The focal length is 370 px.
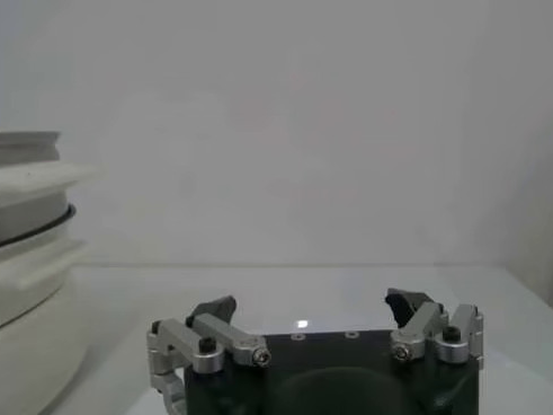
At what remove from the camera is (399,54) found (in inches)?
19.48

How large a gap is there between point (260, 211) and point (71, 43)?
0.374 meters

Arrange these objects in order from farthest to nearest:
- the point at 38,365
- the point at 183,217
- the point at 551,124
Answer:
1. the point at 183,217
2. the point at 551,124
3. the point at 38,365

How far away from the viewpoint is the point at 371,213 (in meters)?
0.556

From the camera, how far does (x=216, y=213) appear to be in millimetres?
595

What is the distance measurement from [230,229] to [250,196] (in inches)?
2.54

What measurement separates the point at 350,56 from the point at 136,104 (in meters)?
0.322

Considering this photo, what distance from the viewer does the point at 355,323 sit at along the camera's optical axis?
0.413m

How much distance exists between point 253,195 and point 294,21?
0.824ft

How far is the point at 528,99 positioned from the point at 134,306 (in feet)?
1.931

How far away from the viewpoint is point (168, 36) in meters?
0.538

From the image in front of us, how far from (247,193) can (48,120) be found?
0.332 metres

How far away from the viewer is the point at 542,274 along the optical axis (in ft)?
1.744

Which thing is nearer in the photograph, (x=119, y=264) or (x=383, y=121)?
(x=383, y=121)

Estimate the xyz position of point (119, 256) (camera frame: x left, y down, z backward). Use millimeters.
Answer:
(264, 83, -635)

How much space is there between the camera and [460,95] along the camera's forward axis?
0.494 m

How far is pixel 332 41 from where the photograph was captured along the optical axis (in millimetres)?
504

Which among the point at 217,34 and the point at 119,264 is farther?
the point at 119,264

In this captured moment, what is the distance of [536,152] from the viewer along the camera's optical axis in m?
0.495

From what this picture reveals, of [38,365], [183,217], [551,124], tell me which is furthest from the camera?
[183,217]

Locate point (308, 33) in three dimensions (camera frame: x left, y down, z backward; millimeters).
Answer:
(-43, -237, -507)

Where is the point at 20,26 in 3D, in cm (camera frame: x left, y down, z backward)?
(37.9, -26.8, -56.7)
